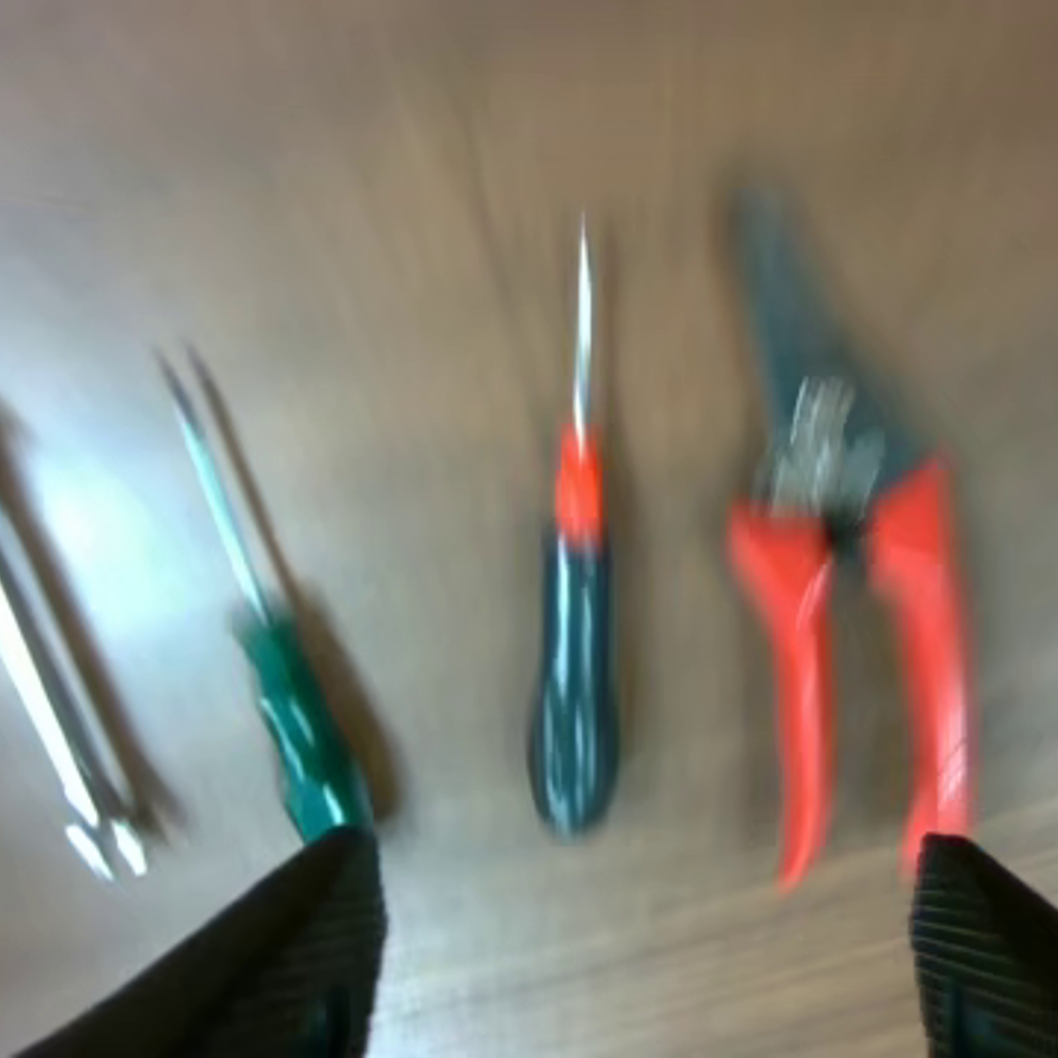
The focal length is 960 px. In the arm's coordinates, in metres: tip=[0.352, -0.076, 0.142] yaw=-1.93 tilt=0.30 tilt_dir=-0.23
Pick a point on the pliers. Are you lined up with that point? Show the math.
Pliers: pixel (847, 489)
Spot straight below the gripper: (672, 588)
Error right in the picture ≈ 0.041 m
Error up in the picture ≈ 0.026 m
Picture right, in the arm's axes = (cos(yaw), sin(yaw)) = (cos(-1.93), sin(-1.93)) = (-0.352, -0.936)
Picture up, in the arm's axes = (-sin(yaw), cos(yaw)) = (0.936, -0.352)
Move = error right · picture right + error up · picture up = 0.041 · (-0.352, -0.936) + 0.026 · (0.936, -0.352) = (0.010, -0.048) m
Target = tip + move = (0.352, -0.076) + (0.010, -0.048) = (0.362, -0.124) m
Distance to move = √(0.010² + (-0.048)²) = 0.049 m
Lined up (within 0.02 m)? 0.049 ≥ 0.02, so no
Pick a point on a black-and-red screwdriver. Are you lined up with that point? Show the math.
Black-and-red screwdriver: pixel (574, 750)
Spot straight below the gripper: (672, 588)
Error right in the picture ≈ -0.023 m
Error up in the picture ≈ -0.036 m
Picture right, in the arm's axes = (cos(yaw), sin(yaw)) = (cos(-1.93), sin(-1.93)) = (-0.352, -0.936)
Picture up, in the arm's axes = (-sin(yaw), cos(yaw)) = (0.936, -0.352)
Move = error right · picture right + error up · picture up = -0.023 · (-0.352, -0.936) + (-0.036) · (0.936, -0.352) = (-0.026, 0.034) m
Target = tip + move = (0.352, -0.076) + (-0.026, 0.034) = (0.326, -0.042) m
Distance to move = √((-0.026)² + 0.034²) = 0.043 m
Lined up (within 0.02 m)? 0.043 ≥ 0.02, so no
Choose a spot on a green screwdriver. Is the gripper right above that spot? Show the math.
Green screwdriver: pixel (324, 794)
Spot straight below the gripper: (672, 588)
Error right in the picture ≈ -0.086 m
Error up in the picture ≈ -0.052 m
Picture right, in the arm's axes = (cos(yaw), sin(yaw)) = (cos(-1.93), sin(-1.93)) = (-0.352, -0.936)
Picture up, in the arm's axes = (-sin(yaw), cos(yaw)) = (0.936, -0.352)
Move = error right · picture right + error up · picture up = -0.086 · (-0.352, -0.936) + (-0.052) · (0.936, -0.352) = (-0.018, 0.099) m
Target = tip + move = (0.352, -0.076) + (-0.018, 0.099) = (0.334, 0.023) m
Distance to move = √((-0.018)² + 0.099²) = 0.101 m
Lined up (within 0.02 m)? 0.101 ≥ 0.02, so no
